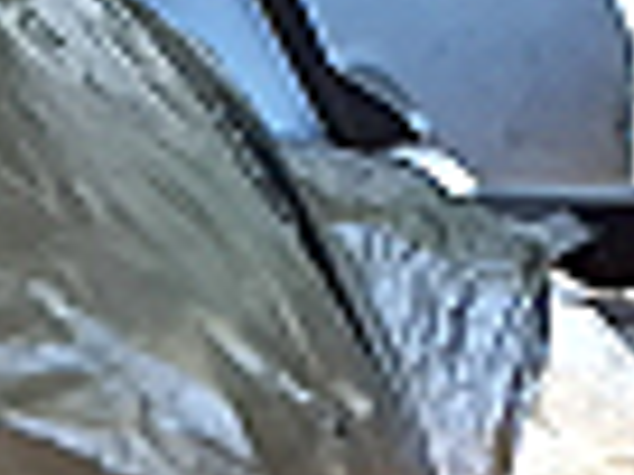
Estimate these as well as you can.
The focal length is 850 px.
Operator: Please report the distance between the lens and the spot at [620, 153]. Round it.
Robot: The camera is 25 inches from the spot at [620, 153].
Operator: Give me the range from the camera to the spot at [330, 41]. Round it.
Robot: I'd say 21 inches.
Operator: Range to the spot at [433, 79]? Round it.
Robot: About 22 inches.
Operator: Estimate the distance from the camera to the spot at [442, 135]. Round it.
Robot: I'd estimate 22 inches.
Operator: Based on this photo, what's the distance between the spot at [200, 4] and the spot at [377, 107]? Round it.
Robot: That's roughly 5 inches.
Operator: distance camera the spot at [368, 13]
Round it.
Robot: 21 inches, roughly.
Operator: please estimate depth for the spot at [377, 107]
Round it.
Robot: Depth: 21 inches.
